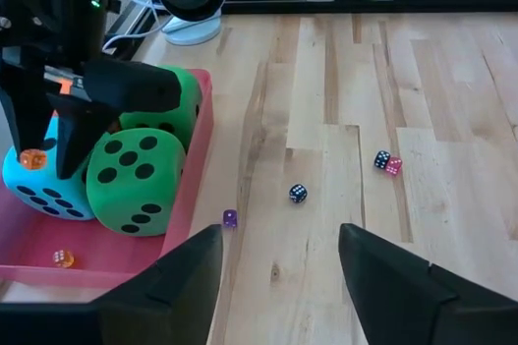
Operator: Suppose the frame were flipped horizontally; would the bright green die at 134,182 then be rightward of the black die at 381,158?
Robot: yes
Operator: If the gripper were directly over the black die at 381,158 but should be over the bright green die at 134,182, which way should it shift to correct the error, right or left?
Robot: left
